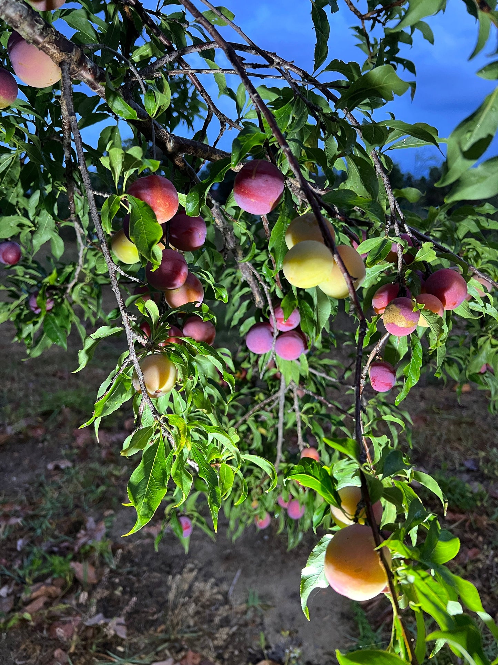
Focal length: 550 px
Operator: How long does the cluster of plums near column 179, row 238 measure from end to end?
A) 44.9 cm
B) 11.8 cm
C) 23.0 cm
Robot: B
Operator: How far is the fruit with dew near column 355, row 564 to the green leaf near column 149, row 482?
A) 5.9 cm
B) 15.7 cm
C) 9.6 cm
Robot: B
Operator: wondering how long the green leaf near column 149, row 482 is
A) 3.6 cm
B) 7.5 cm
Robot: B
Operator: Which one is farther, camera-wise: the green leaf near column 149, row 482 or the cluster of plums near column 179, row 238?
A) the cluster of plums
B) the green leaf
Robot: A
